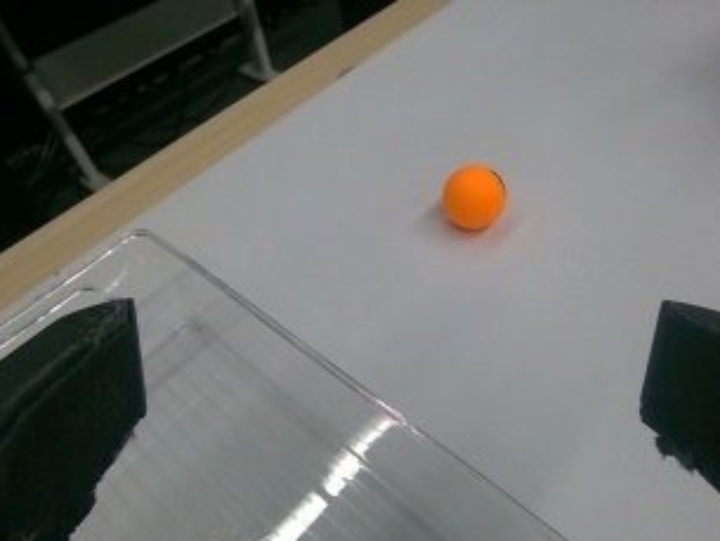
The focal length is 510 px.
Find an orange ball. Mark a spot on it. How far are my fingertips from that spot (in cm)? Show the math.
Where the fingertips would meet: pixel (390, 317), depth ~ 11.4 cm
Orange ball: pixel (473, 199), depth ~ 31.7 cm
Ahead = object depth - fingertip depth = 31.7 - 11.4 = 20.3 cm
Right of the fingertips ~ 6.8 cm
Down from the fingertips ~ -6.0 cm
Distance = sqrt(ahead**2 + right**2 + down**2) = sqrt(20.3**2 + 6.8**2 + (-6.0)**2) = 22.2 cm
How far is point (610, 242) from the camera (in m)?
0.322
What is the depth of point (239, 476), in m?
0.256
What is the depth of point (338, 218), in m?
0.378
